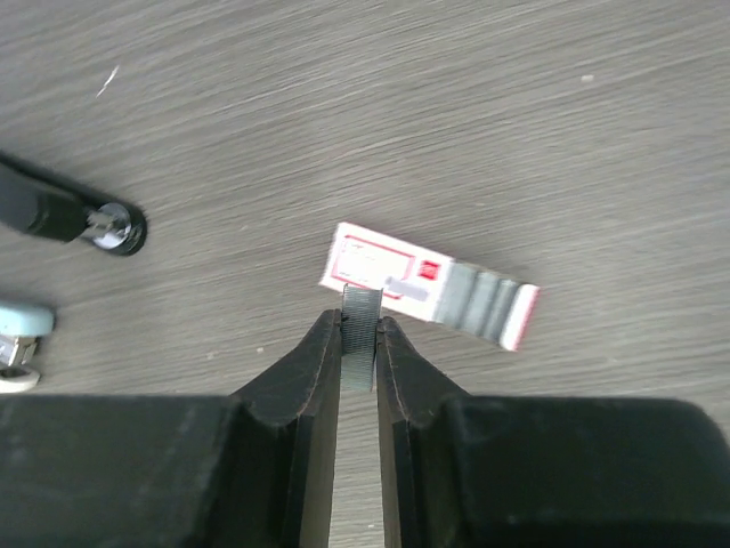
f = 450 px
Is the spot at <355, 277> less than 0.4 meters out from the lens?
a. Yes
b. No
a

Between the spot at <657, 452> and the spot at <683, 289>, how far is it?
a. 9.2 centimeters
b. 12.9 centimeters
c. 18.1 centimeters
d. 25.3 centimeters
d

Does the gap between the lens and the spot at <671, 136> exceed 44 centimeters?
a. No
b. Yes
a

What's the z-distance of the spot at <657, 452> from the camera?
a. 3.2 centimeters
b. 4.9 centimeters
a

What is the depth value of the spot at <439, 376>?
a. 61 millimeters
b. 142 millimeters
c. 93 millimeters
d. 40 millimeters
c

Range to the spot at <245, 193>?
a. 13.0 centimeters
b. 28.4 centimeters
b

